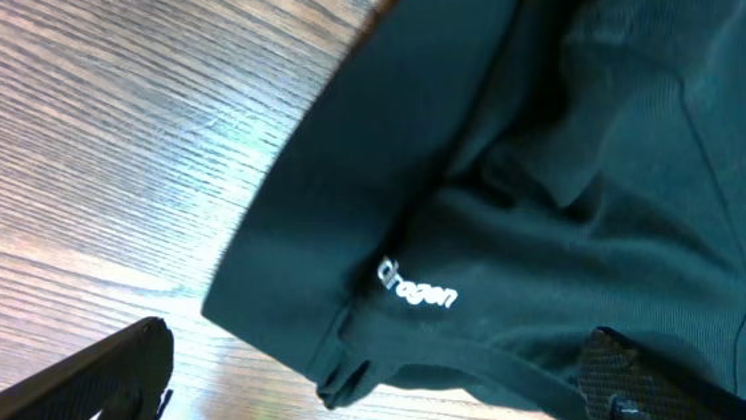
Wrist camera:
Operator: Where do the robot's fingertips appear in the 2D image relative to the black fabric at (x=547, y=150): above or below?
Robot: Below.
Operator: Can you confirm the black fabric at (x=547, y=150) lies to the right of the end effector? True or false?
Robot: True.
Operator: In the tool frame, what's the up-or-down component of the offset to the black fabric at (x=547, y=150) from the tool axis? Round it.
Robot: 2 cm up.
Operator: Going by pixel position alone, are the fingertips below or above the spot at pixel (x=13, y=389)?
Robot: Above.
